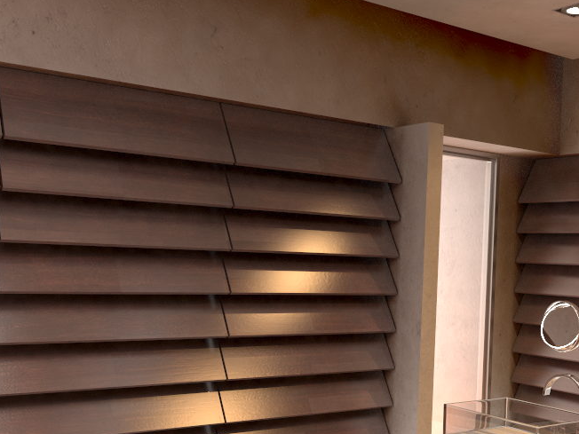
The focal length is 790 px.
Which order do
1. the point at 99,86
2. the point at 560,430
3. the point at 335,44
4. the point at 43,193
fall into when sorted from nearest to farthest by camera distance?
1. the point at 560,430
2. the point at 43,193
3. the point at 99,86
4. the point at 335,44

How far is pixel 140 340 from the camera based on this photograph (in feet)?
10.5

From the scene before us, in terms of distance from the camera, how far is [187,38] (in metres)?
3.42

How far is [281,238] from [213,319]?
1.63 ft

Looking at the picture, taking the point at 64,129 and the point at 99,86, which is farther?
the point at 99,86

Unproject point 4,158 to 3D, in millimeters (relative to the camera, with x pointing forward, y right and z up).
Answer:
(2962, -1062, 217)

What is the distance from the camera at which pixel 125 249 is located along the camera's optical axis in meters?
3.26

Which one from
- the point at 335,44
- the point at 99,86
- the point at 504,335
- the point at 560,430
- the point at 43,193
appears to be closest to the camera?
the point at 560,430

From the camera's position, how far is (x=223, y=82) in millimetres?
3518

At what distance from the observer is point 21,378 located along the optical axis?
294 centimetres

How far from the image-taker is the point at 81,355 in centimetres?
311

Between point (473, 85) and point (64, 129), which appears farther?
point (473, 85)

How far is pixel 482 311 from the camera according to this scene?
486 cm

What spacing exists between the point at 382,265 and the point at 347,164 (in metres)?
0.57

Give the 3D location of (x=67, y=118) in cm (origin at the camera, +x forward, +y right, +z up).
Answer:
(309, -86, 38)

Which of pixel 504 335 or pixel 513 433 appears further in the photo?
pixel 504 335

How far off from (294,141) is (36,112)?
3.96ft

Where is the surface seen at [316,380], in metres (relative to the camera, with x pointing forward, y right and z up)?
(3.78, 0.13, -0.79)

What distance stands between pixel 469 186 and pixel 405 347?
4.34 ft

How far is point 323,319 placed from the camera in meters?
3.76

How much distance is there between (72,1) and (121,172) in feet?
2.26

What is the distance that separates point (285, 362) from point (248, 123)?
3.65 ft

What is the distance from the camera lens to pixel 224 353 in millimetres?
3470
